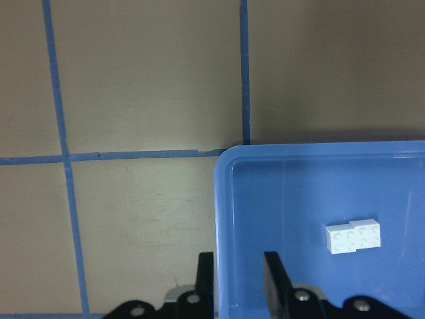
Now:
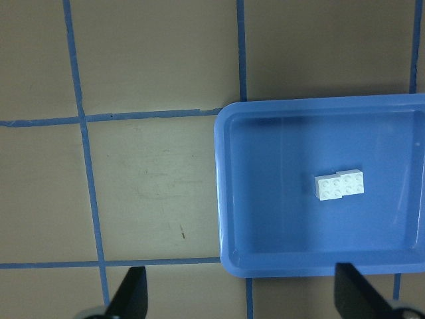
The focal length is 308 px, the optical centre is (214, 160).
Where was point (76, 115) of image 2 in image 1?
[60, 153]
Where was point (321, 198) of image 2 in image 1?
[333, 251]
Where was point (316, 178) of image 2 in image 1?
[327, 228]
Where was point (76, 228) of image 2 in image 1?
[58, 276]
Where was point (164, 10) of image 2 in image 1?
[159, 41]
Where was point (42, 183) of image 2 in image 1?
[21, 227]
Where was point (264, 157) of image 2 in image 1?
[269, 204]
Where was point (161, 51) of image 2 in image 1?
[156, 86]
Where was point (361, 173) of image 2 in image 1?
[378, 224]
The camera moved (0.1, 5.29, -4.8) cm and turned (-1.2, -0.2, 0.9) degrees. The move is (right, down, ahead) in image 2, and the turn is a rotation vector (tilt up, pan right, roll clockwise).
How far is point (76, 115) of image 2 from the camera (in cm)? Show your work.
In image 1: (60, 153)
Lens distortion: small
Without the rotation = (60, 153) rotated by (1.2, 0.2, -0.9) degrees = (61, 149)
Shift in y = 149 − 115 = 34 px
Pixels from centre = 149 − 160 = -11 px
Depth = (focal length × move down − pixels from centre × move ahead) / shift = (308 × 5.29 − (-11) × (-4.8)) / 34 = (1629.32 − 52.8) / 34 = 1576.52 / 34 = 46.4 cm
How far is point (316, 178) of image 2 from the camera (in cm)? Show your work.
In image 1: (327, 228)
Lens distortion: small
Without the rotation = (327, 228) rotated by (1.2, 0.2, -0.9) degrees = (329, 220)
Shift in y = 220 − 178 = 42 px
Pixels from centre = 220 − 160 = 60 px
Depth = (focal length × move down − pixels from centre × move ahead) / shift = (308 × 5.29 − 60 × (-4.8)) / 42 = (1629.32 − (-288)) / 42 = 1917.32 / 42 = 45.7 cm
